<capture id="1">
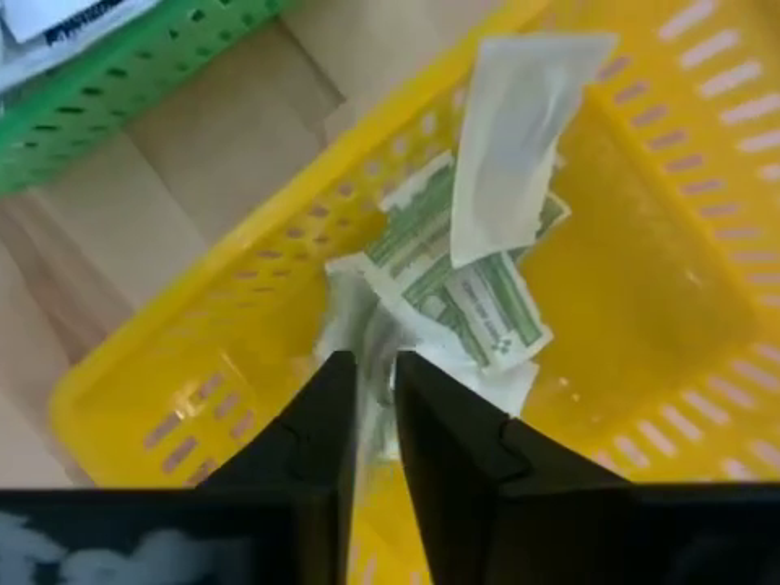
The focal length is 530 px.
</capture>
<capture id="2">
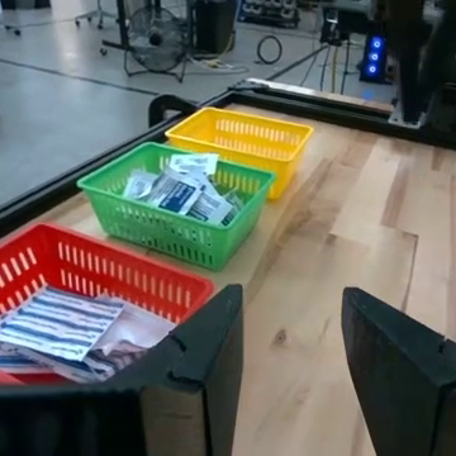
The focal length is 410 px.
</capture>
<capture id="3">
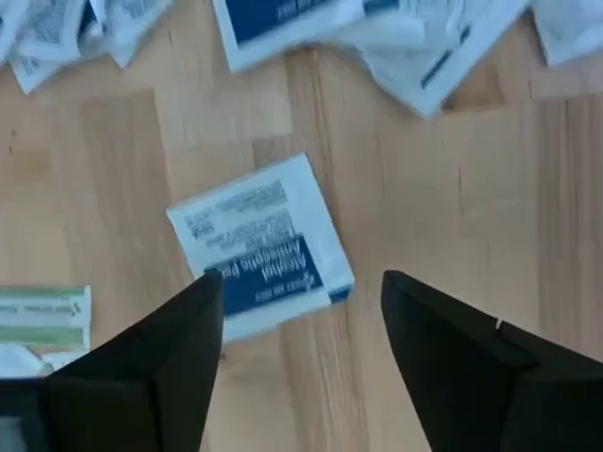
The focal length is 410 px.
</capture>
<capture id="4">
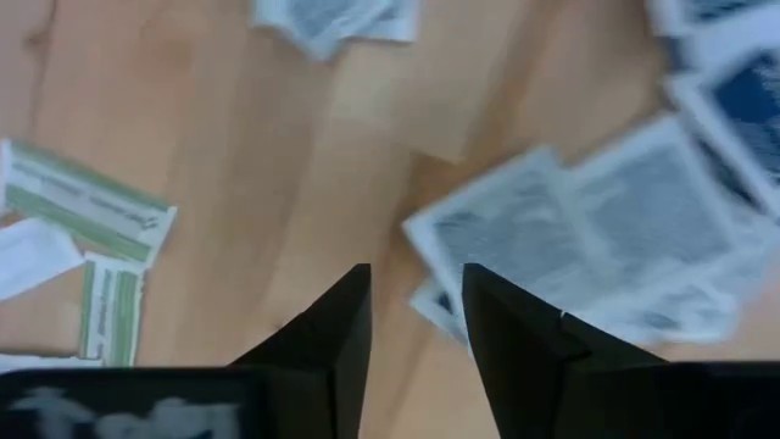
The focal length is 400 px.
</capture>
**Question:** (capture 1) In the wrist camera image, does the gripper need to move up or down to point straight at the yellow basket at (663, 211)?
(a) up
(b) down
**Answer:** a

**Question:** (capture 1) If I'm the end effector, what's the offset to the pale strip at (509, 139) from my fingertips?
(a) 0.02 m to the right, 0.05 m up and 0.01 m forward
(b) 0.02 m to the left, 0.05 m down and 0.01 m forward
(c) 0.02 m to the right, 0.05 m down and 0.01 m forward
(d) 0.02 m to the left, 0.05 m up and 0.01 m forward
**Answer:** a

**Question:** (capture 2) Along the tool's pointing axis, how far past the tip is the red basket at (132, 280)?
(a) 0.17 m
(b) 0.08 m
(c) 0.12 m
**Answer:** a

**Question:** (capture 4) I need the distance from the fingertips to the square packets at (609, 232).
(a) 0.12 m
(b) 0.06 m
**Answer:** b

